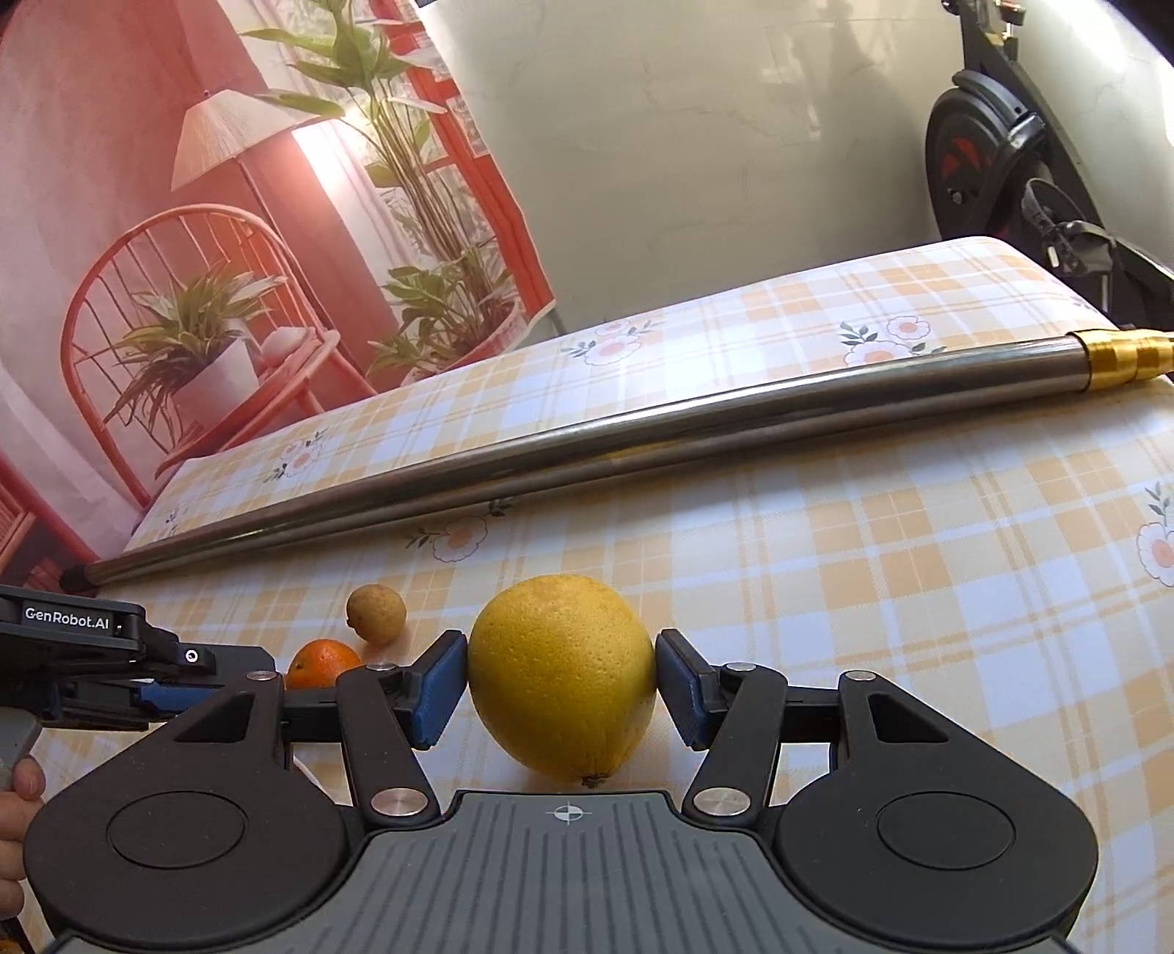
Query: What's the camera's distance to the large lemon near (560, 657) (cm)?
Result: 11.7 centimeters.
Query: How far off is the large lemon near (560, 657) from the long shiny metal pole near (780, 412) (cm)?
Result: 15.8 centimeters.
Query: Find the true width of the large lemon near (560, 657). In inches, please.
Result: 1.7 inches.
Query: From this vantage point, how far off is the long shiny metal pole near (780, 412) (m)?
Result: 0.220 meters.
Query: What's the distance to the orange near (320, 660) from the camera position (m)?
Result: 0.211 meters.
